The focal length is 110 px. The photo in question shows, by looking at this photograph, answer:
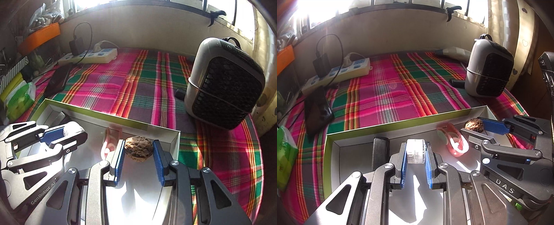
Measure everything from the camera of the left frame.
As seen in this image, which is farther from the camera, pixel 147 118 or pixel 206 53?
pixel 147 118

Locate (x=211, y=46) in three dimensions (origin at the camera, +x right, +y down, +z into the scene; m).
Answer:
(0.083, -0.078, 0.078)

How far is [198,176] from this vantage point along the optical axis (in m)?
0.062

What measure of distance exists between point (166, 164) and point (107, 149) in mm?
73

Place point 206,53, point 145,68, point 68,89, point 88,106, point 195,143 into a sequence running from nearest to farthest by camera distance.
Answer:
1. point 206,53
2. point 195,143
3. point 88,106
4. point 68,89
5. point 145,68

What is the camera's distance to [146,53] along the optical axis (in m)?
0.333

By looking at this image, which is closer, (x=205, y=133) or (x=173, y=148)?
(x=173, y=148)

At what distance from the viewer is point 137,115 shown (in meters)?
0.171

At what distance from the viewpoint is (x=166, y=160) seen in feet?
0.273

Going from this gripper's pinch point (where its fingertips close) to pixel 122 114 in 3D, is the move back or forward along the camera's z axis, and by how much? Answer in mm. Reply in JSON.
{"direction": "forward", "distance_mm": 43}

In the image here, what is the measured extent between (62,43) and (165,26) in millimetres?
503

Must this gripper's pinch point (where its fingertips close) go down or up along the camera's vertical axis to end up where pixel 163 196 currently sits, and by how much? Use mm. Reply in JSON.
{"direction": "down", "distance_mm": 56}

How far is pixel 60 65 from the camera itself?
313 mm

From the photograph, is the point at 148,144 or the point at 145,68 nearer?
the point at 148,144

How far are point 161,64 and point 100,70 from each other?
6.85 inches

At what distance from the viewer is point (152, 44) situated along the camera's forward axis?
351mm

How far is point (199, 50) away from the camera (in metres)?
0.097

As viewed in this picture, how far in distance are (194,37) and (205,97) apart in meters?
0.333

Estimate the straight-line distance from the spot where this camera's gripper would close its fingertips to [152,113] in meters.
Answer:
0.064

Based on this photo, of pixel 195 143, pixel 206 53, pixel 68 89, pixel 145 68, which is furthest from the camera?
pixel 145 68

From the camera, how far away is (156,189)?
0.342 ft

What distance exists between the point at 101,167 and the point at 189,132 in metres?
0.134

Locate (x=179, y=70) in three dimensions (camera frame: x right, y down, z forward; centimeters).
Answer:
(11.6, -12.8, 26.5)

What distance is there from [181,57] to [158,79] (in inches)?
7.69

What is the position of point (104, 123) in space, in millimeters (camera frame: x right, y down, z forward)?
(-46, 11, 145)

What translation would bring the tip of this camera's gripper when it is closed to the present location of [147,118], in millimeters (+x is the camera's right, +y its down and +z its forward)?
(14, -32, 38)

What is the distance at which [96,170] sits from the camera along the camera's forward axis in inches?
2.73
